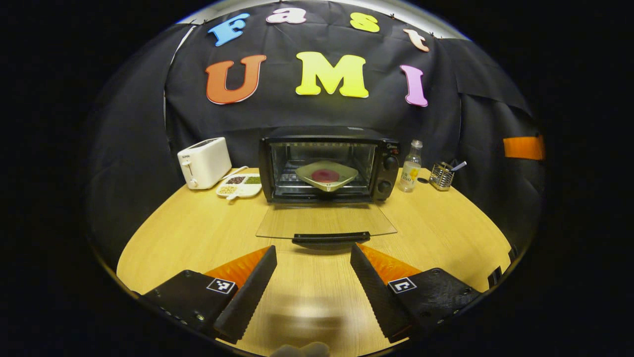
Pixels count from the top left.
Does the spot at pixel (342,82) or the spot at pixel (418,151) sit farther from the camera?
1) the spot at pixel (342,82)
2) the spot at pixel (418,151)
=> 1
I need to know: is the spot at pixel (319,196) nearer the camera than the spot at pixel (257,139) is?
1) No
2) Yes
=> 2
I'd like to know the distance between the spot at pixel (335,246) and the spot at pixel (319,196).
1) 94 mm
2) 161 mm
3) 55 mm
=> 2
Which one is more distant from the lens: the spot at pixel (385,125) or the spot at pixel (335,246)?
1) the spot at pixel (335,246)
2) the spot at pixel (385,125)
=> 2
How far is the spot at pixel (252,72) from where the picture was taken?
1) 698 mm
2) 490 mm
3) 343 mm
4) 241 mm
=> 2
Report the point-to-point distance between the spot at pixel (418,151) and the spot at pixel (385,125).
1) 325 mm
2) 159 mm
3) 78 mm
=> 1
